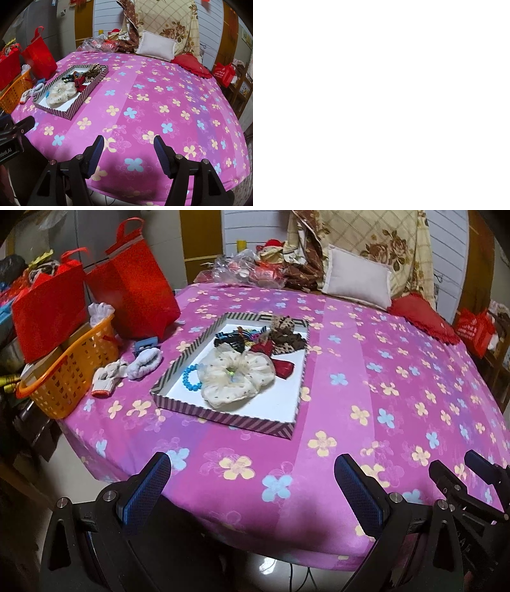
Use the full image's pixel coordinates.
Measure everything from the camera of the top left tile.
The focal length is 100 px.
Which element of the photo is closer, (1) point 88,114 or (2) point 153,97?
(1) point 88,114

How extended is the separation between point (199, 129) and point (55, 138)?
1.432 feet

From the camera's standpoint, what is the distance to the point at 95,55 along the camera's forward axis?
0.708 meters

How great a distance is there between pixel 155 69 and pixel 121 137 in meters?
0.491

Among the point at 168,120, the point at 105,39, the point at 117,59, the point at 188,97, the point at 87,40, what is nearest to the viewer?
the point at 168,120

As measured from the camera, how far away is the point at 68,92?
292 millimetres

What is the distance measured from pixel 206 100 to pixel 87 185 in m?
0.573

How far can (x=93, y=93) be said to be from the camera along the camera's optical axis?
33.7 cm

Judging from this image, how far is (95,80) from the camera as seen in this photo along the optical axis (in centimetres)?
35.2

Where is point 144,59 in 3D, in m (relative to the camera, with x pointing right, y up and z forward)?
(0.125, 0.398, 0.657)

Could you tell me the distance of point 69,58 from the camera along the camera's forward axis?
62.4 cm

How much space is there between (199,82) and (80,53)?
1048 millimetres

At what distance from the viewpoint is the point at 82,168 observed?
6.2 centimetres

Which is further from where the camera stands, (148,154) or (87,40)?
(87,40)

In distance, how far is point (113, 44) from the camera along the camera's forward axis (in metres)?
0.864

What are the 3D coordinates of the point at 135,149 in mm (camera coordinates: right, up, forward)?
(19, -86, 210)

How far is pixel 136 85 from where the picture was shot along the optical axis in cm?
38.8
